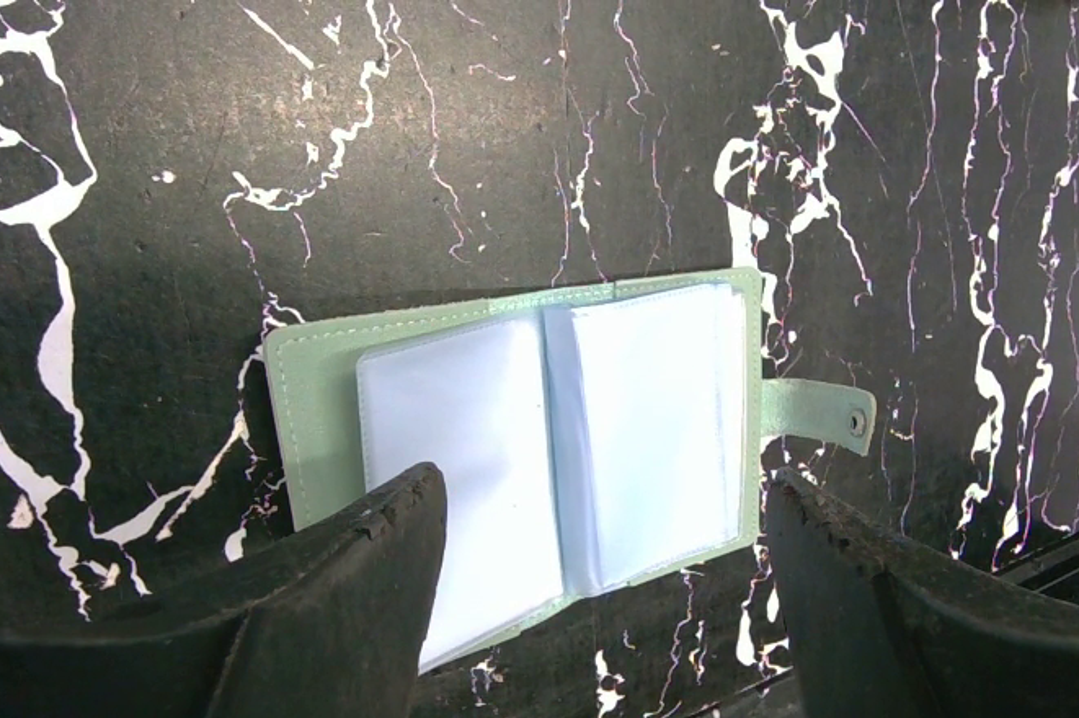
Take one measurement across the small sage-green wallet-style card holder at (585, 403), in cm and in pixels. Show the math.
Physical span ≈ 18.3 cm
Edge pixels: (292, 508), (873, 412)
Span in the image = sqrt((873 - 292)^2 + (508 - 412)^2) = 589 px
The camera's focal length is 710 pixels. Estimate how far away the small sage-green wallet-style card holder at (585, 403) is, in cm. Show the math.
Depth = focal length * physical span / span in the image = 710 * 18.3 / 589 = 22.1 cm
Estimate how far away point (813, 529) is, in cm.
11.4
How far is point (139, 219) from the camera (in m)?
0.157
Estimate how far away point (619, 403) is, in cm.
21.7
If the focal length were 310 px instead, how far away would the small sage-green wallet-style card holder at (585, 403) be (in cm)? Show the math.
Depth = focal length * physical span / span in the image = 310 * 18.3 / 589 = 9.6 cm
